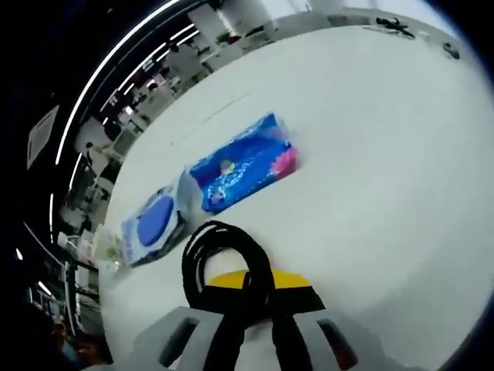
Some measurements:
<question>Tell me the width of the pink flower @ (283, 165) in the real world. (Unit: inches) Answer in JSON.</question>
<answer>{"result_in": 0.9}</answer>
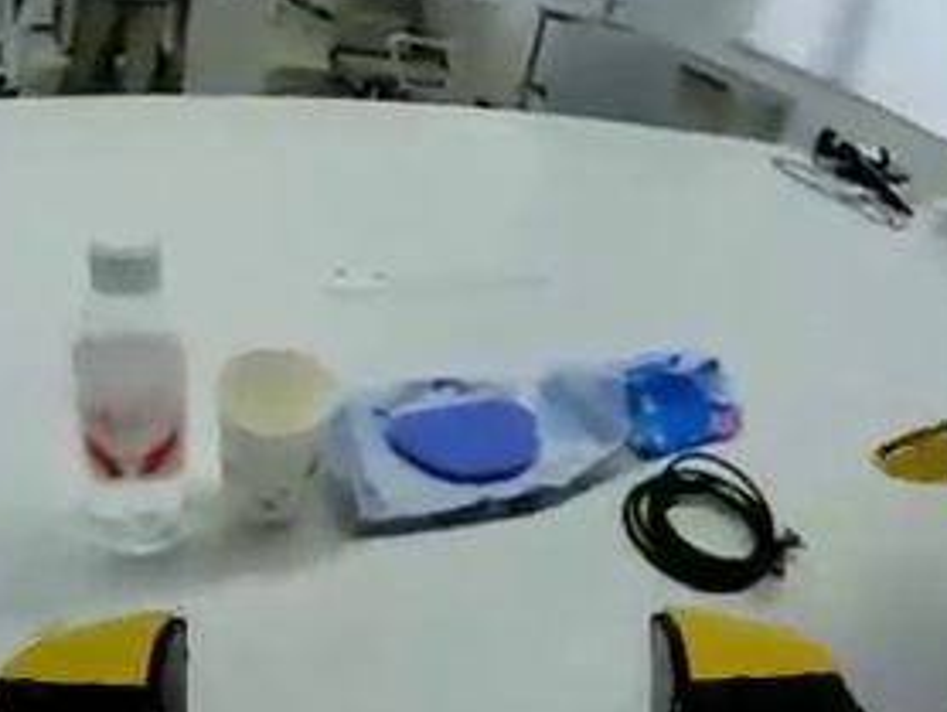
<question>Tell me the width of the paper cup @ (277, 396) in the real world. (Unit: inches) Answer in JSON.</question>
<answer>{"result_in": 2.0}</answer>
